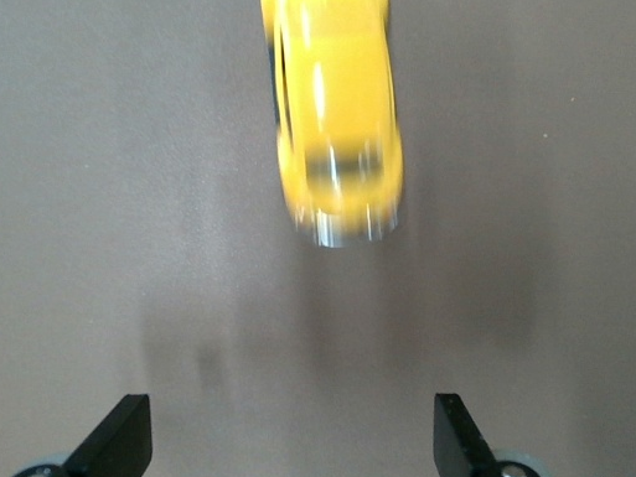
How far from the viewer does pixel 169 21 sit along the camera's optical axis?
17.0 cm

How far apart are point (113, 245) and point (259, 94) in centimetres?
8.0

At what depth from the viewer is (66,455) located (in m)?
0.187

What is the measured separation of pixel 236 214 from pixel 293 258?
0.027 metres

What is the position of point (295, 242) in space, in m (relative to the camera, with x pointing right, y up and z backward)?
(-0.008, -0.001, -0.183)

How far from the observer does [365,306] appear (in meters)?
0.187

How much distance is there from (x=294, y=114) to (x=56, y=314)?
125 mm

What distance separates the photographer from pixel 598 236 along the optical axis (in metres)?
0.184

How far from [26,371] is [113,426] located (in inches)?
3.39

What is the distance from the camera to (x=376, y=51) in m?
0.137

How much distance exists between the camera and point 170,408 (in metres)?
0.195

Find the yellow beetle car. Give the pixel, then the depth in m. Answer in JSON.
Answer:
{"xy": [331, 91], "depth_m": 0.134}

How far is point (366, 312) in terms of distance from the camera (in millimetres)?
187

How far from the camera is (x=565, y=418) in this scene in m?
0.199

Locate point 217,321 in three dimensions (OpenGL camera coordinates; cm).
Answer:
(-3.9, -3.2, -19.0)
